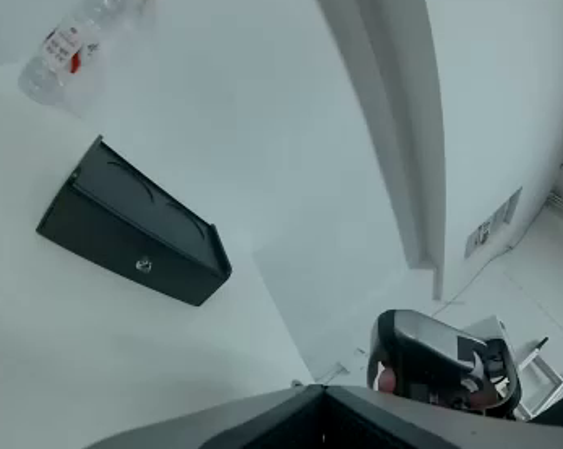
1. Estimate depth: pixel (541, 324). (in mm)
1177 millimeters
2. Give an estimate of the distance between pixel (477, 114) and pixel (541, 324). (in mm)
1875 millimeters
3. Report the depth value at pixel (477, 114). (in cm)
62.6 centimeters
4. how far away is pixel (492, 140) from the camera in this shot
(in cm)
72.9 centimeters
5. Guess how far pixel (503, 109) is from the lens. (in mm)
659 millimeters
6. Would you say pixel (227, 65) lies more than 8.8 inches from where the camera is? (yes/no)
Yes
